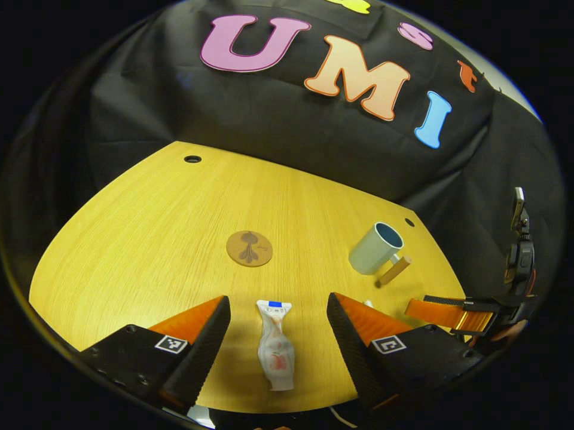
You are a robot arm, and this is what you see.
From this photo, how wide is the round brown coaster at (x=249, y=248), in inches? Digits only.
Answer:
3.1
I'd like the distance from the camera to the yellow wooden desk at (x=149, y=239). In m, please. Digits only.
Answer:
0.265
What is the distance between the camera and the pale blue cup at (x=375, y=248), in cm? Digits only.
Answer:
31.0
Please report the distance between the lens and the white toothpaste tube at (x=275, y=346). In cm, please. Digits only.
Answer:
18.5
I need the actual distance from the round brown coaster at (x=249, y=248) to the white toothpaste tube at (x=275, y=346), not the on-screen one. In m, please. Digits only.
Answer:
0.185
